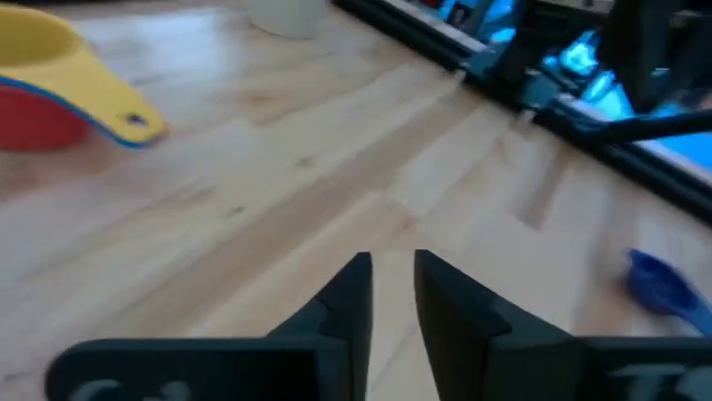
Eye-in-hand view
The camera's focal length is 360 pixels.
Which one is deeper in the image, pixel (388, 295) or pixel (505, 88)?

Pixel (505, 88)

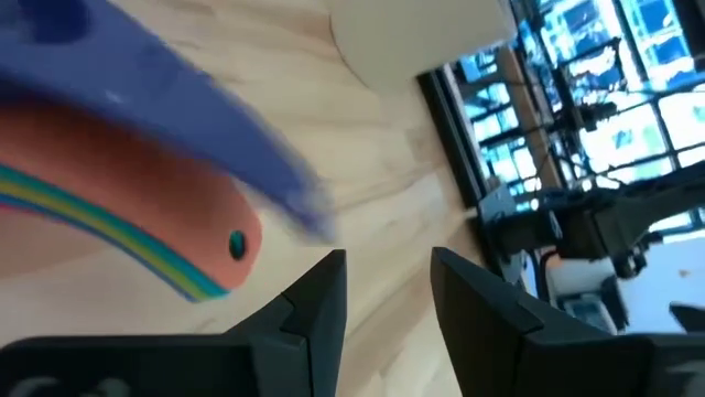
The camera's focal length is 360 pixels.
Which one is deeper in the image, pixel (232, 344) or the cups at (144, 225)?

The cups at (144, 225)

